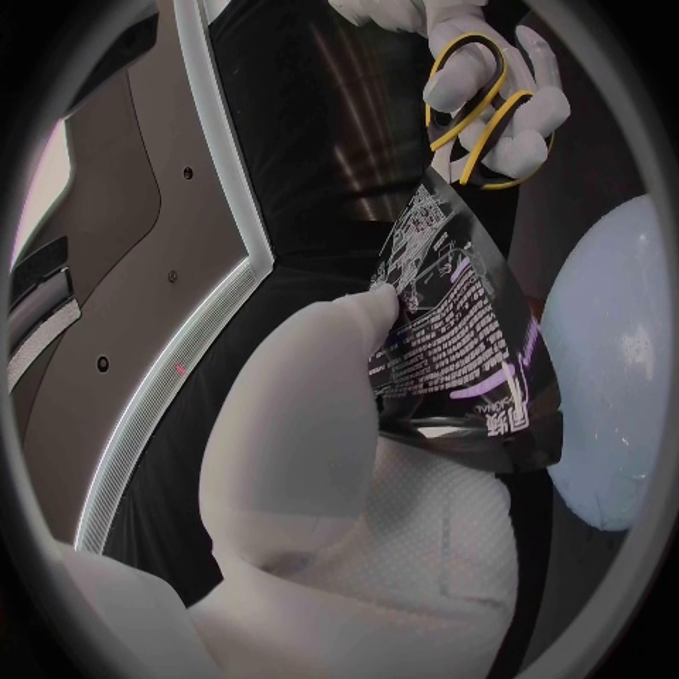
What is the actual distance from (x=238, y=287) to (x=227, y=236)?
0.321m

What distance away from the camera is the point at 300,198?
3.885 feet

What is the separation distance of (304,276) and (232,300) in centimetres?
57.3

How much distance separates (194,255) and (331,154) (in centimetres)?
99.8

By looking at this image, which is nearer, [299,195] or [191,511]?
[191,511]

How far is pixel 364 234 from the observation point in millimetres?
1228

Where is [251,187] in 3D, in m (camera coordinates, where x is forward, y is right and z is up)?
(1.175, -0.674, 0.908)

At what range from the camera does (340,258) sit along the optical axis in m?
1.371

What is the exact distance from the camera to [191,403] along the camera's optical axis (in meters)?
0.890

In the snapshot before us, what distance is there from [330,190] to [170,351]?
1306mm

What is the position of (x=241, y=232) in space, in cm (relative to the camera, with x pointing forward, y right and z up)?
(124.2, -74.9, 63.9)

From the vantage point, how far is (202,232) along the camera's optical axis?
998 mm

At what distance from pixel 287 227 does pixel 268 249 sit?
0.870 feet

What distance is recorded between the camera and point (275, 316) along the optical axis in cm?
120.8

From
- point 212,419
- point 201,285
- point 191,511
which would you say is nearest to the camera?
point 191,511

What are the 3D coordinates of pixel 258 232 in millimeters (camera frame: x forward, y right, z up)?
(1367, -666, 684)

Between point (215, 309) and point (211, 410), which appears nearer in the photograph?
point (211, 410)

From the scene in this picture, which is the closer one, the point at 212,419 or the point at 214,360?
the point at 212,419

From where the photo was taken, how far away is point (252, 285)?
144.8cm

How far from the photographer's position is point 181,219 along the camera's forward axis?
851mm

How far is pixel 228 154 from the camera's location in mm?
947

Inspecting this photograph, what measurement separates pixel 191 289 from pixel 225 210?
1.634ft

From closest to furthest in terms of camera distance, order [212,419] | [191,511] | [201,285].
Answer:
[191,511]
[212,419]
[201,285]
